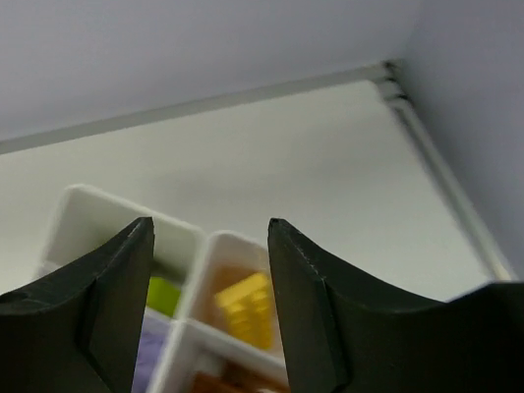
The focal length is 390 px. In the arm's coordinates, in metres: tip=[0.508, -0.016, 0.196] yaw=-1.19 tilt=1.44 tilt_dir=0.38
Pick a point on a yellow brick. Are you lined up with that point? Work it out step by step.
Yellow brick: at (247, 307)
Spot straight below the gripper: (222, 295)
Offset right in the picture: about 0.014 m
Offset up in the picture: about -0.006 m
Picture right, in the arm's axes = (cos(yaw), sin(yaw)) = (cos(-1.19), sin(-1.19)) = (0.372, -0.928)
Picture up, in the arm's axes = (-sin(yaw), cos(yaw)) = (0.928, 0.372)
Move = offset right * picture right + offset up * picture up = 0.014 * (0.372, -0.928) + (-0.006) * (0.928, 0.372) = (0.000, -0.015) m
Target = tip + move = (0.508, -0.016) + (0.000, -0.015) = (0.508, -0.031) m
Distance to move = sqrt(0.000^2 + (-0.015)^2) = 0.015 m
Lined up (within 0.02 m)? 0.015 < 0.02, so yes
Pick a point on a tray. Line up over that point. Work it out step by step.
Tray: at (95, 197)
Spot straight below the gripper: (222, 295)
Offset right in the picture: about -0.073 m
Offset up in the picture: about 0.050 m
Picture right, in the arm's axes = (cos(yaw), sin(yaw)) = (cos(-1.19), sin(-1.19)) = (0.372, -0.928)
Picture up, in the arm's axes = (-sin(yaw), cos(yaw)) = (0.928, 0.372)
Move = offset right * picture right + offset up * picture up = -0.073 * (0.372, -0.928) + 0.050 * (0.928, 0.372) = (0.019, 0.086) m
Target = tip + move = (0.508, -0.016) + (0.019, 0.086) = (0.527, 0.070) m
Distance to move = sqrt(0.019^2 + 0.086^2) = 0.088 m
Lined up before the move (within 0.02 m)? 0.088 >= 0.02, so no
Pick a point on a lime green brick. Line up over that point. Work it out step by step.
Lime green brick: at (161, 295)
Spot straight below the gripper: (222, 295)
Offset right in the picture: about -0.045 m
Offset up in the picture: about 0.012 m
Picture right, in the arm's axes = (cos(yaw), sin(yaw)) = (cos(-1.19), sin(-1.19)) = (0.372, -0.928)
Picture up, in the arm's axes = (-sin(yaw), cos(yaw)) = (0.928, 0.372)
Move = offset right * picture right + offset up * picture up = -0.045 * (0.372, -0.928) + 0.012 * (0.928, 0.372) = (-0.006, 0.046) m
Target = tip + move = (0.508, -0.016) + (-0.006, 0.046) = (0.502, 0.030) m
Distance to move = sqrt((-0.006)^2 + 0.046^2) = 0.046 m
Lined up before the move (within 0.02 m)? 0.046 >= 0.02, so no
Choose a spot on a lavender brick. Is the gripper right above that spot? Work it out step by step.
Lavender brick: at (145, 362)
Spot straight below the gripper: (222, 295)
Offset right in the picture: about -0.056 m
Offset up in the picture: about -0.028 m
Picture right, in the arm's axes = (cos(yaw), sin(yaw)) = (cos(-1.19), sin(-1.19)) = (0.372, -0.928)
Picture up, in the arm's axes = (-sin(yaw), cos(yaw)) = (0.928, 0.372)
Move = offset right * picture right + offset up * picture up = -0.056 * (0.372, -0.928) + (-0.028) * (0.928, 0.372) = (-0.047, 0.042) m
Target = tip + move = (0.508, -0.016) + (-0.047, 0.042) = (0.461, 0.026) m
Distance to move = sqrt((-0.047)^2 + 0.042^2) = 0.063 m
Lined up (within 0.02 m)? 0.063 >= 0.02, so no
